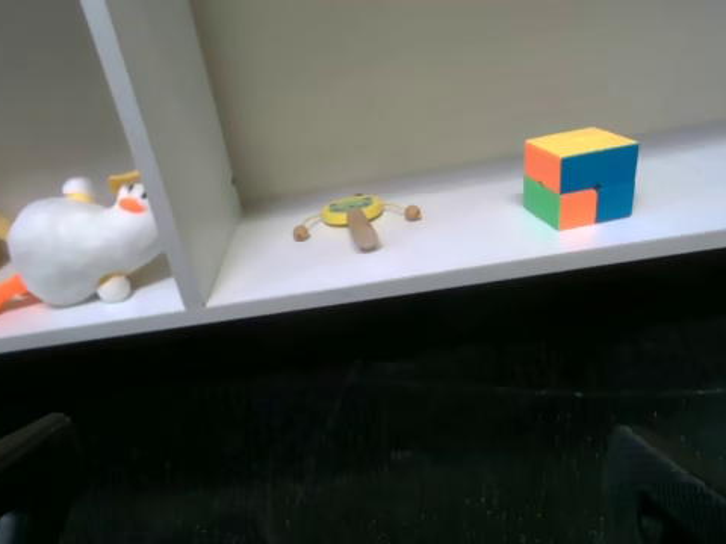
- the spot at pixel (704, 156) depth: 42.7 cm
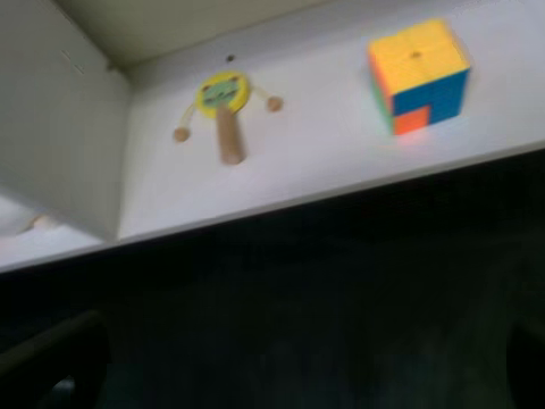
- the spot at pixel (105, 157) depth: 32.3 cm
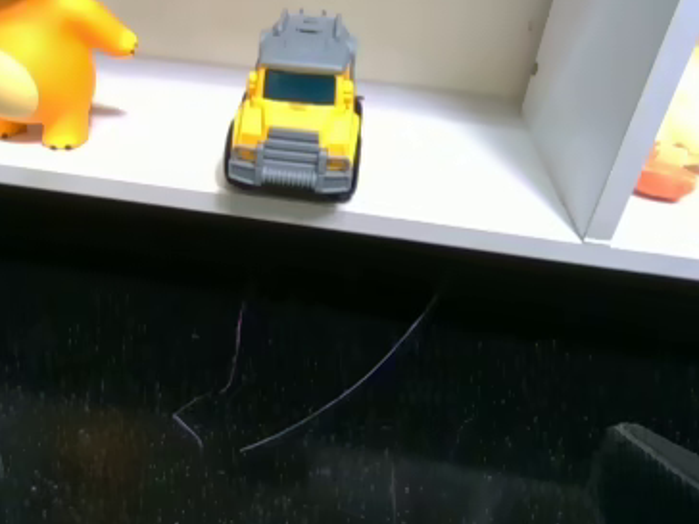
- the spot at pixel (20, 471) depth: 25.6 cm
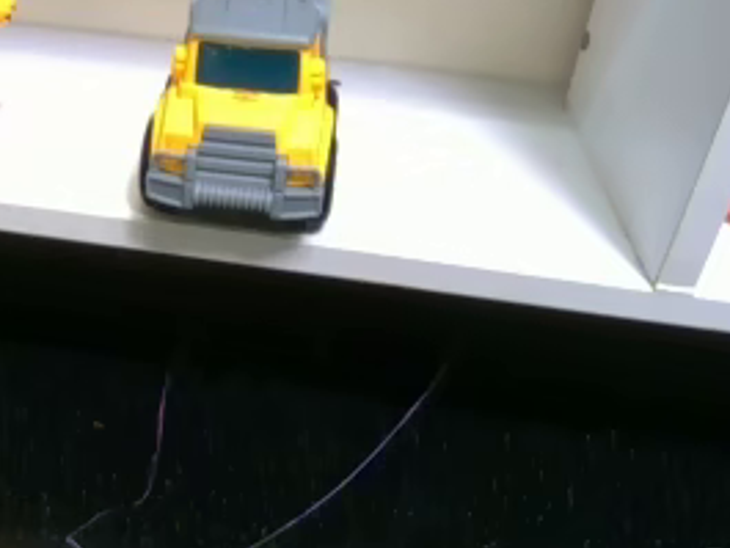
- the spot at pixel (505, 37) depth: 46.1 cm
